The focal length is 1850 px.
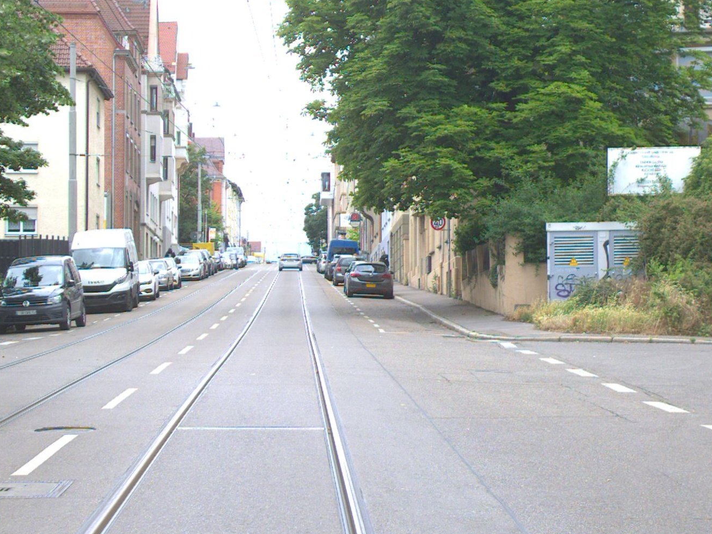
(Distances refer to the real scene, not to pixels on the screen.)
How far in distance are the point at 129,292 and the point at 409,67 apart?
437 inches

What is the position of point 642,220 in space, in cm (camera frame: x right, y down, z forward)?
(696, -114, 4511)

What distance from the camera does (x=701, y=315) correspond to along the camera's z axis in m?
40.3

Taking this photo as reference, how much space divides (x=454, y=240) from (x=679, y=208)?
28371mm

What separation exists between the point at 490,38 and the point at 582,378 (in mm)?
27351

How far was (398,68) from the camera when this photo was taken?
2033 inches

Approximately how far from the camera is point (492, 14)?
51.6 meters

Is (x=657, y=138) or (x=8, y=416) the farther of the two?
(x=657, y=138)

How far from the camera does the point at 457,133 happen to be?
166ft

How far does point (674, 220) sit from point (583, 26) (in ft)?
29.7

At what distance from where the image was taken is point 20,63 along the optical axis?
40.7 m

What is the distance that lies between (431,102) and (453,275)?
20.3m

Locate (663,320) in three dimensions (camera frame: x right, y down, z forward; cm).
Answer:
(671, 116, 4044)

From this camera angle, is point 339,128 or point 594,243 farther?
point 339,128

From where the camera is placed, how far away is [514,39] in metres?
58.2

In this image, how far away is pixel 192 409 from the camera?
19.1 metres

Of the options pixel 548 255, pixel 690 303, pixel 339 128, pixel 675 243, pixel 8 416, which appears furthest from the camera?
pixel 339 128

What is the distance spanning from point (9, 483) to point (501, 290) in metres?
41.6

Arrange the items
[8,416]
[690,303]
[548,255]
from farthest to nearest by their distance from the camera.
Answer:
1. [548,255]
2. [690,303]
3. [8,416]

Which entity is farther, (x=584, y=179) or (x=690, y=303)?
(x=584, y=179)

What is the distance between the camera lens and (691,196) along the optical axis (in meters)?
45.4

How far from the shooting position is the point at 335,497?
11813 millimetres

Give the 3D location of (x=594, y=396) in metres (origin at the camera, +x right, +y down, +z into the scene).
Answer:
(2.89, 1.55, 22.47)
